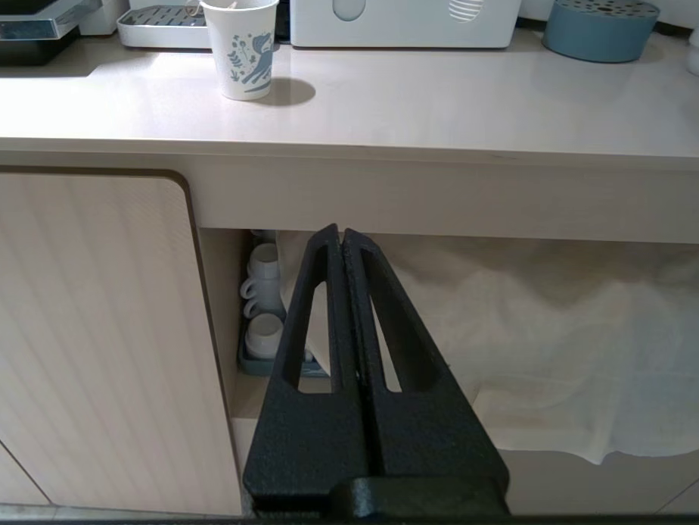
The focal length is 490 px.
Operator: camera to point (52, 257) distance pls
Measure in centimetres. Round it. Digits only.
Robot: 50
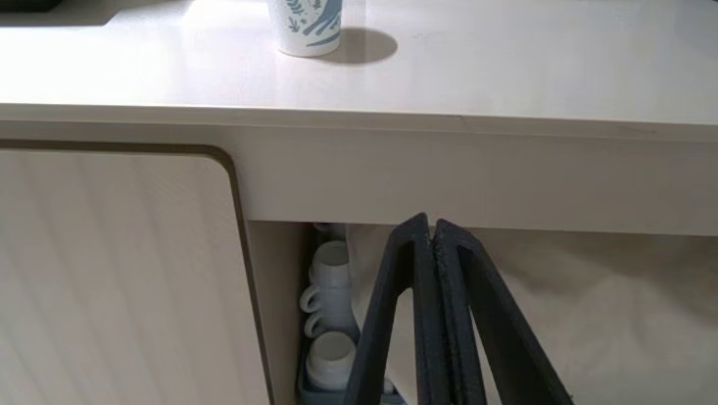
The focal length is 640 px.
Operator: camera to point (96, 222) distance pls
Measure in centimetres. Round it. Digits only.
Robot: 52
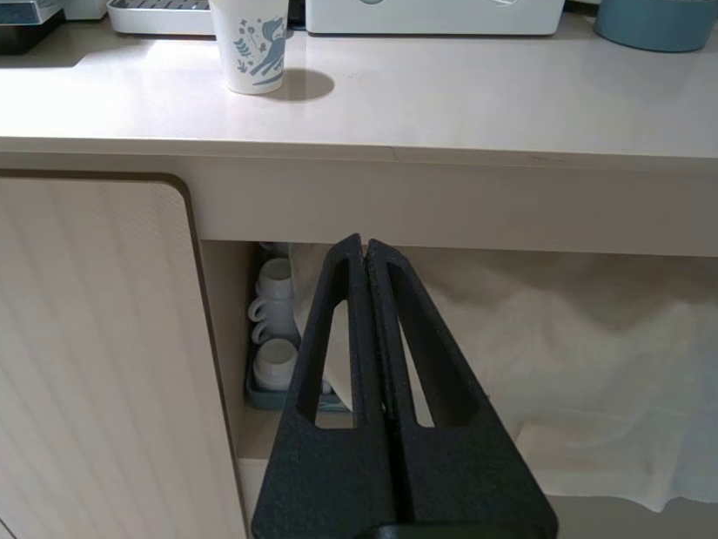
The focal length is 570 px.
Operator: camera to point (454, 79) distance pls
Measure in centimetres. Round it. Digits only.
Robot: 55
